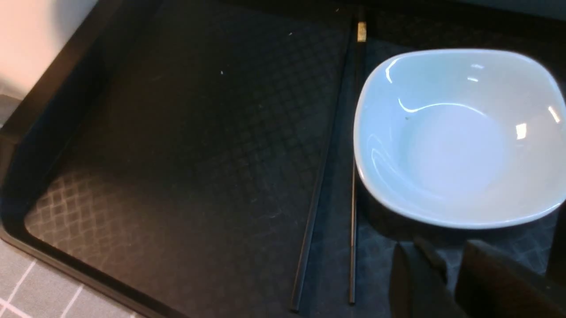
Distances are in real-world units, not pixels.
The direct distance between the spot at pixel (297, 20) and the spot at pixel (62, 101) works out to 0.213 meters.
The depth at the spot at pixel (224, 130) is 0.325 meters.
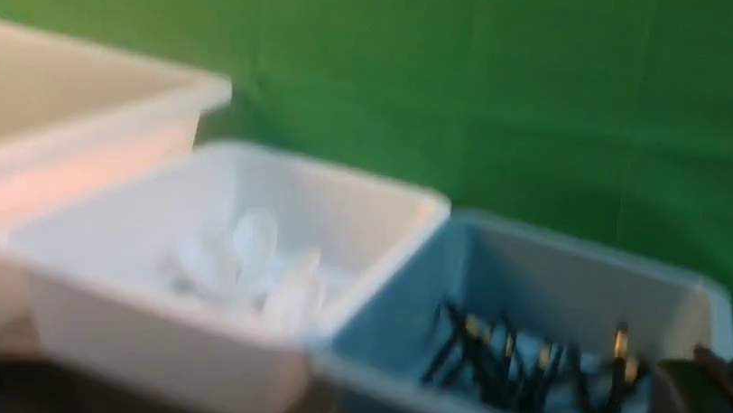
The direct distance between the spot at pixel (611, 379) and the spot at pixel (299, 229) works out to 0.281 meters.
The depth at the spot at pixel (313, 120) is 0.726 meters.
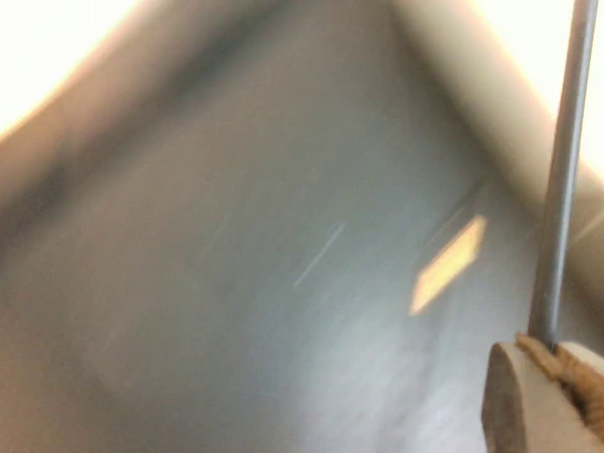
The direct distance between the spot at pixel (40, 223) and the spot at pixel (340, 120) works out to 0.159 meters.
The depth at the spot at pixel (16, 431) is 0.259 meters.
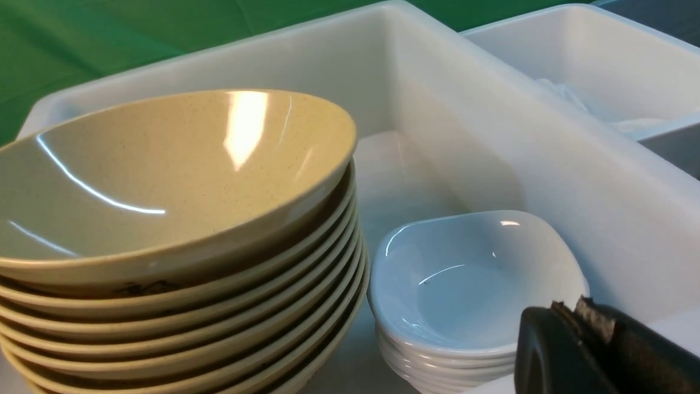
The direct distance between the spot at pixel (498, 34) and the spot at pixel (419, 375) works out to 0.440 meters.
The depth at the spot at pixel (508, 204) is 0.433 meters.
